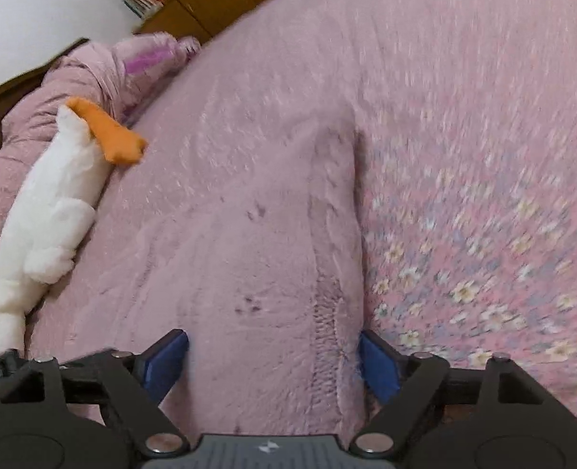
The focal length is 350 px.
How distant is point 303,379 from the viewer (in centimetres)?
11.1

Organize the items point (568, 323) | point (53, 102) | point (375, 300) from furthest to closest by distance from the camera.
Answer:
1. point (53, 102)
2. point (375, 300)
3. point (568, 323)

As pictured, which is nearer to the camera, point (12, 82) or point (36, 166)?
point (36, 166)

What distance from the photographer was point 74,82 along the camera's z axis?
0.92m

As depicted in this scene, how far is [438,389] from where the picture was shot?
0.239 feet

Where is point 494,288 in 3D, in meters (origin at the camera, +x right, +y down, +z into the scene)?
(0.086, 0.021, 0.128)

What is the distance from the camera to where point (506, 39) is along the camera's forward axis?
223 mm

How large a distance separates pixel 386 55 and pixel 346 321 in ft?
1.00

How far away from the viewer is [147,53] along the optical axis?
1203mm

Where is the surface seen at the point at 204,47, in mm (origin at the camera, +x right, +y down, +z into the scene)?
(-363, -841, 1397)

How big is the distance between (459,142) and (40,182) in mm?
771

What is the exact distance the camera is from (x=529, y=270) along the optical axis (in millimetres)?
122

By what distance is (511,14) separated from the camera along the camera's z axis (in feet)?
0.78

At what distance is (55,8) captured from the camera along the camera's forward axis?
1581 millimetres

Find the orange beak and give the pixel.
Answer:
(118, 143)

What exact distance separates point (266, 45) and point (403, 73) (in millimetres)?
461

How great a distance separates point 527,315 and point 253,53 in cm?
71.6

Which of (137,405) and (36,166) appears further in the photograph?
(36,166)
